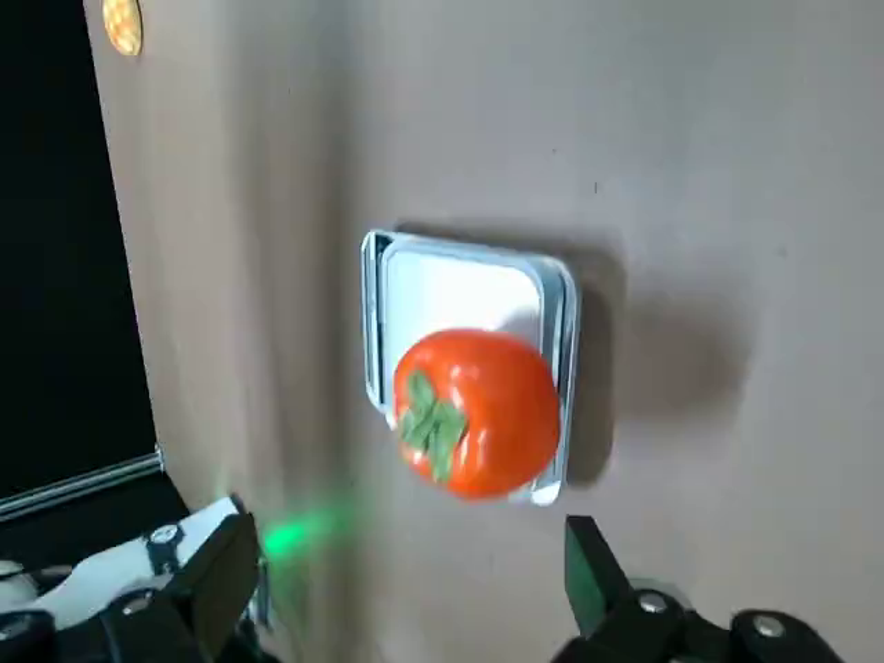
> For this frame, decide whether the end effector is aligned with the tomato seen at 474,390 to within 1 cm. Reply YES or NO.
NO
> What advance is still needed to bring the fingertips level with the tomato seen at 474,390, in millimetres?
The fingertips would draw level with the tomato seen at 474,390 after a forward move of 76 mm.
